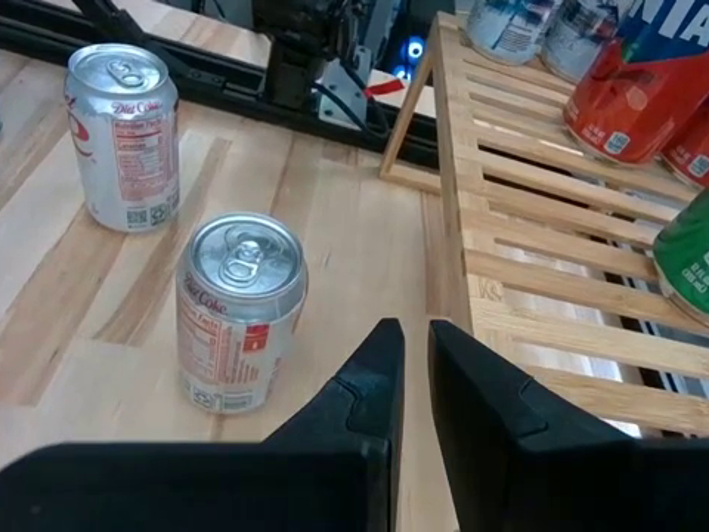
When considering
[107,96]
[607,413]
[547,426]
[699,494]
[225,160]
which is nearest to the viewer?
[699,494]

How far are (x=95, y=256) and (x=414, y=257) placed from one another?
0.834ft

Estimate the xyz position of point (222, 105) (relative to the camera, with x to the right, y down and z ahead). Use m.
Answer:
(-0.134, -0.164, 0.496)

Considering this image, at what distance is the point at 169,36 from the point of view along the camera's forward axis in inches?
22.09

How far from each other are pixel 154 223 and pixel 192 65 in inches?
9.41

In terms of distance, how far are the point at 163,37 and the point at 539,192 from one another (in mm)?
488

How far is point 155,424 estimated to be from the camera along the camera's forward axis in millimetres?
290

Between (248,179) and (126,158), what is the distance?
5.55 inches

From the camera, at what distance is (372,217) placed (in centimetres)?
45.6

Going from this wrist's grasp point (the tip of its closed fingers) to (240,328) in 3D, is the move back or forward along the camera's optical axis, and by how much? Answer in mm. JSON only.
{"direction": "forward", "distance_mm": 118}

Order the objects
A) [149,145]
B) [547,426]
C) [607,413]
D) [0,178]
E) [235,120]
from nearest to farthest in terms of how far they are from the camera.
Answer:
1. [547,426]
2. [607,413]
3. [149,145]
4. [0,178]
5. [235,120]

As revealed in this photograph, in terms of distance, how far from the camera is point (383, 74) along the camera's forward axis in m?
0.634

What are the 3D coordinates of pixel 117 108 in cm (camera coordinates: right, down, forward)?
(-14.0, -9.3, 28.9)

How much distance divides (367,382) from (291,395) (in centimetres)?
26.1

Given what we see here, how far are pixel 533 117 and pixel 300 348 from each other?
22.6cm

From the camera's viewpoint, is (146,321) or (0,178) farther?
(0,178)

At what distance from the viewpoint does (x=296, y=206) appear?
439 mm

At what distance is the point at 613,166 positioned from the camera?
11.41 inches

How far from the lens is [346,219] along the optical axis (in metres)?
0.444

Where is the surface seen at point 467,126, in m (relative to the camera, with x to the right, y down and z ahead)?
(0.067, -0.082, 0.278)

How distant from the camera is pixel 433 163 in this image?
1.710 feet

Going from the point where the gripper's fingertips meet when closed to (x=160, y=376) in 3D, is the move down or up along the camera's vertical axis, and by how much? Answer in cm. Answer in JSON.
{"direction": "down", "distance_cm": 5.2}

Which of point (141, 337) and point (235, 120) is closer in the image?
point (141, 337)

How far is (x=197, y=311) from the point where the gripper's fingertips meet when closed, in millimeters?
148

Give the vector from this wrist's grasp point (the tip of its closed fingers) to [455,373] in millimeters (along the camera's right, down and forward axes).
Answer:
(1, 1, -28)

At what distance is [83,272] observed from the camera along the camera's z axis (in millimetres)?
341
